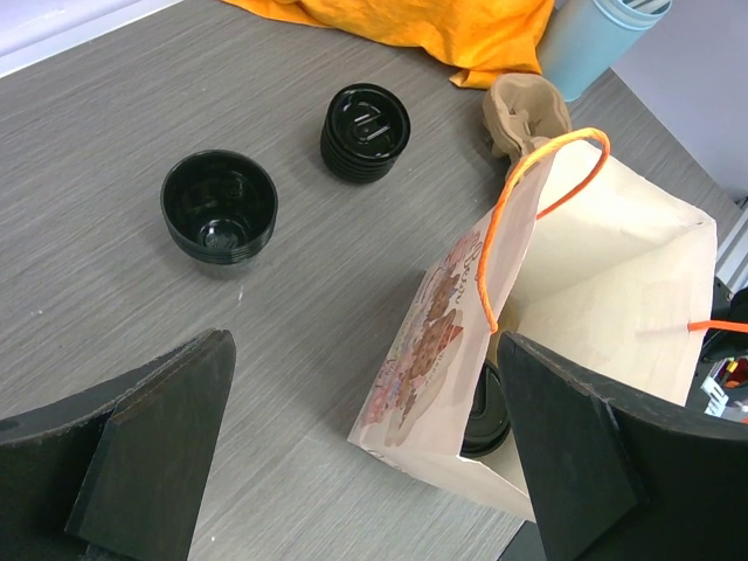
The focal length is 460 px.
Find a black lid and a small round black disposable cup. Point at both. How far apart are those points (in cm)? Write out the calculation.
Black lid: pixel (486, 429), depth: about 36.2 cm
Small round black disposable cup: pixel (367, 123), depth: about 49.2 cm
Difference across the image: about 30.3 cm
Depth difference = 49.2 - 36.2 = 13.0 cm
Straight-line distance = sqrt(difference across the image^2 + depth difference^2) = sqrt(30.3^2 + 13.0^2) = 33.0 cm
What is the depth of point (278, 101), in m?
0.543
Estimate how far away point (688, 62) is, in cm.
69.4
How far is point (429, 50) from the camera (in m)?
0.590
